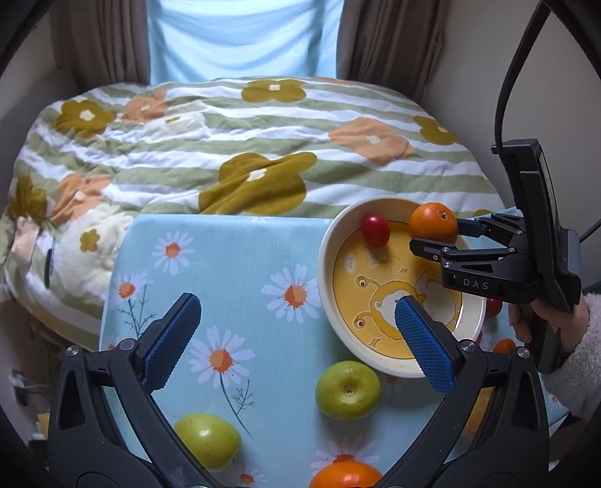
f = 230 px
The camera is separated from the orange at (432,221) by 20.9 cm.
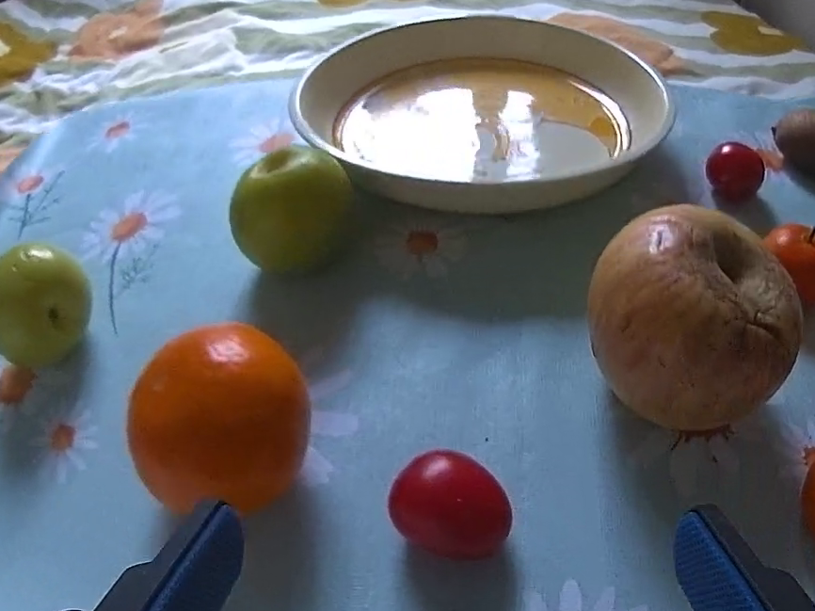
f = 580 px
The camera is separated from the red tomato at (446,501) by 15.2 cm.
